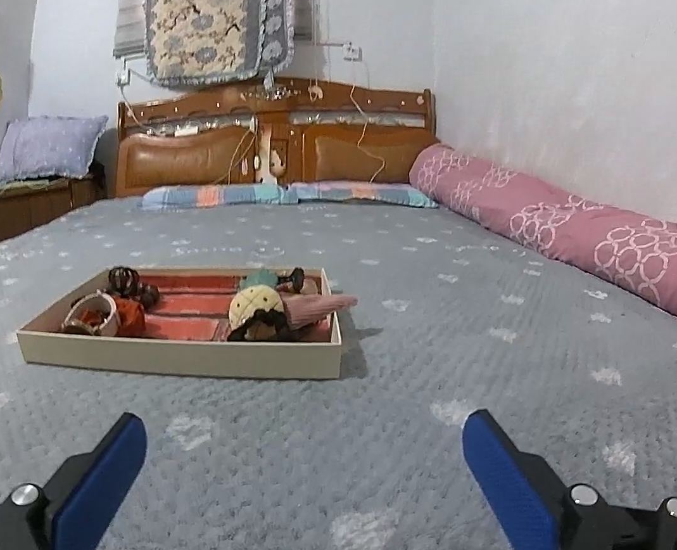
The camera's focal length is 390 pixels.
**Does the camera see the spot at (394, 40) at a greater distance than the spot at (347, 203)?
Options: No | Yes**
Yes

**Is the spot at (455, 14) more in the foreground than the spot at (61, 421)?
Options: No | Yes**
No

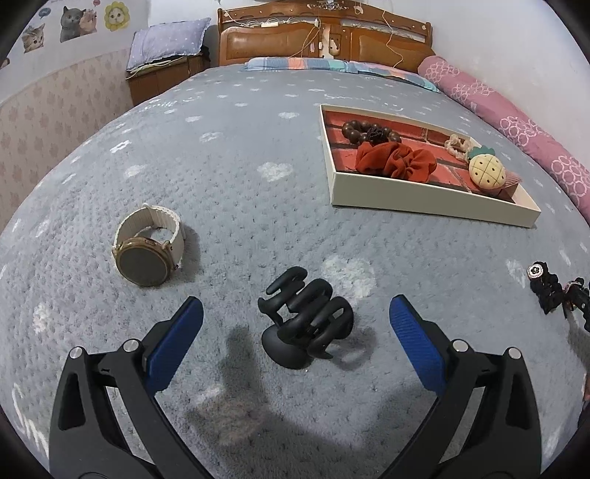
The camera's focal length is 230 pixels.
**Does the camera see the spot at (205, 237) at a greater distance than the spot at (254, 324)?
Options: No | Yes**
Yes

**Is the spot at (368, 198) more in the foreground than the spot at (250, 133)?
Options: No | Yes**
Yes

